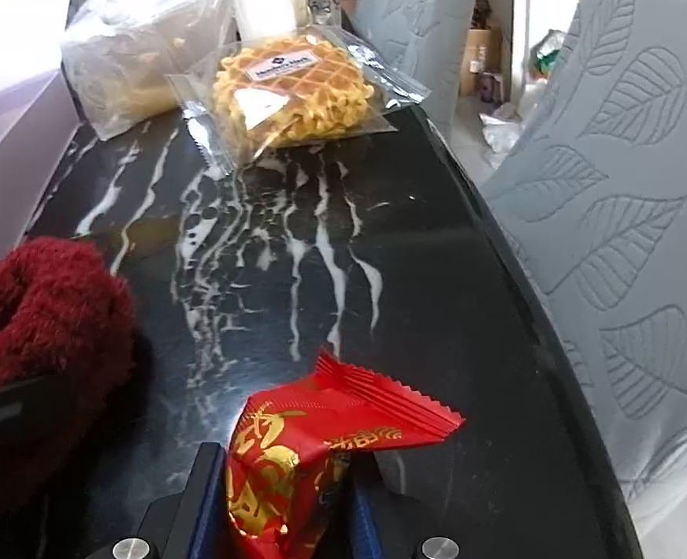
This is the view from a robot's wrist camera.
**Question:** Is pixel 107,431 in excess of 3 inches from the lens?
**Answer:** Yes

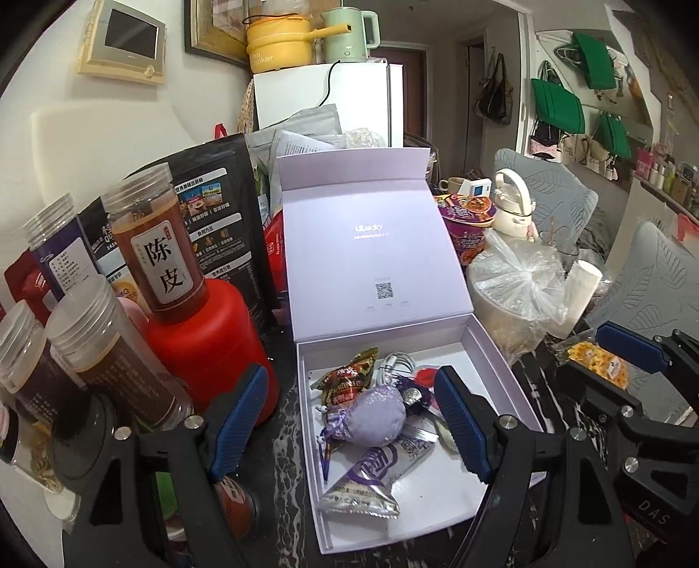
**Question:** Is pixel 478,164 in excess of 200 inches from the lens?
**Answer:** No

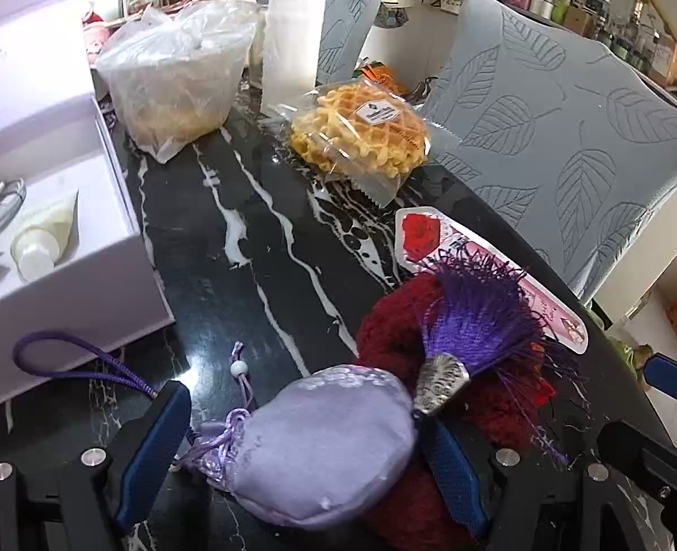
**Question:** Is pixel 260,279 in excess of 15 inches from the lens?
**Answer:** No

